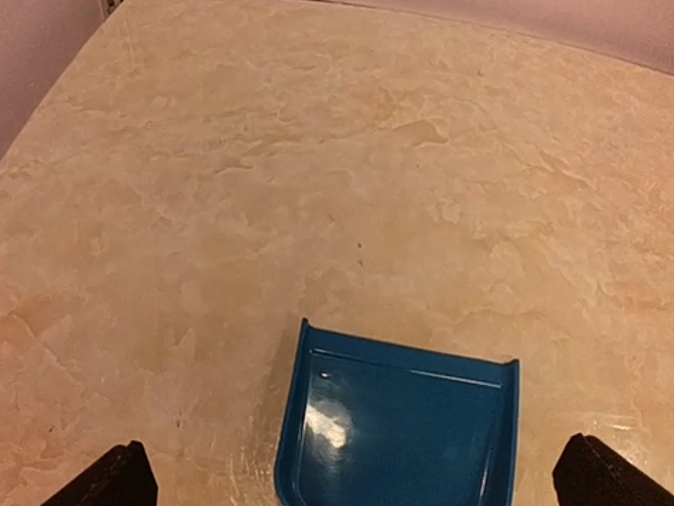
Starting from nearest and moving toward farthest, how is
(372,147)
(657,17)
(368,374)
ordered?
(368,374), (372,147), (657,17)

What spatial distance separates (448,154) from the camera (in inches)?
14.60

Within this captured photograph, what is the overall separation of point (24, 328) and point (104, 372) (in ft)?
0.21

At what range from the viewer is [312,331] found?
0.28 m

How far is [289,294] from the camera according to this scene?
11.68 inches

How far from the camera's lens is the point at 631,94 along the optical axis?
449mm

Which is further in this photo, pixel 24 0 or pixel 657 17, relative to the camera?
pixel 657 17

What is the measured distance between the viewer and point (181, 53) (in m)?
0.42

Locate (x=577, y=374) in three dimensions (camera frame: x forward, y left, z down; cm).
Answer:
(27.8, -14.6, 7.5)

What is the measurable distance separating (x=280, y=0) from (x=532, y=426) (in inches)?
18.22

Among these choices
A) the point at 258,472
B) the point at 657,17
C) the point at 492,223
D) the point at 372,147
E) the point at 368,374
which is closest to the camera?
the point at 258,472

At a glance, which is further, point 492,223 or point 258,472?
point 492,223

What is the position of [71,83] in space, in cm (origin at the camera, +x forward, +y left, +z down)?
(39.5, 24.2, -15.0)

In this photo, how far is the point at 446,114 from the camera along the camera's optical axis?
398 millimetres

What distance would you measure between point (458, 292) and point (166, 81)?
296mm

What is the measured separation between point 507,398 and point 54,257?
0.29 meters

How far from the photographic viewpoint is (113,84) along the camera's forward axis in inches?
15.59

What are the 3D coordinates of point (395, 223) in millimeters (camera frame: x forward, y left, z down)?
(332, -39, -20)

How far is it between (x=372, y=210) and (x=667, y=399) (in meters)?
0.24

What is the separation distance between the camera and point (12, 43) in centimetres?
37.2

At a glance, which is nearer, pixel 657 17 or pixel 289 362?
pixel 289 362

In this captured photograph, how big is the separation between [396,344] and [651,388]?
17.2 centimetres

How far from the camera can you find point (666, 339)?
0.29 metres
